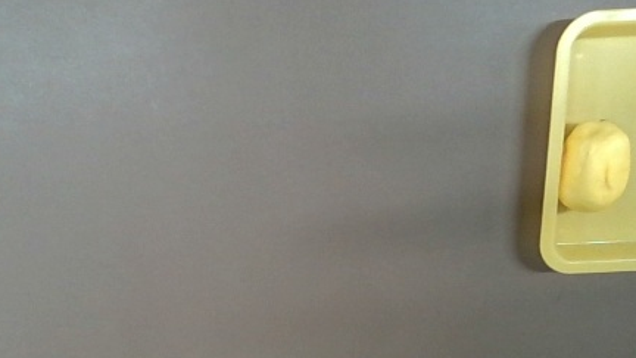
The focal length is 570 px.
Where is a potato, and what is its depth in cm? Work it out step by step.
Location: (598, 159)
Edges: (592, 210), (599, 121)
Size in pixels = √((599 − 592)² + (210 − 121)²) = 89 px
Physical size ≈ 8.9 cm
Distance from the camera = focal length × physical size / size in pixels = 570 × 8.9 / 89 = 57.0 cm
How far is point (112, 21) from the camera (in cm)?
57.1
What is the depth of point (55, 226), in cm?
62.3
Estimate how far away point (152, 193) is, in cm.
61.2
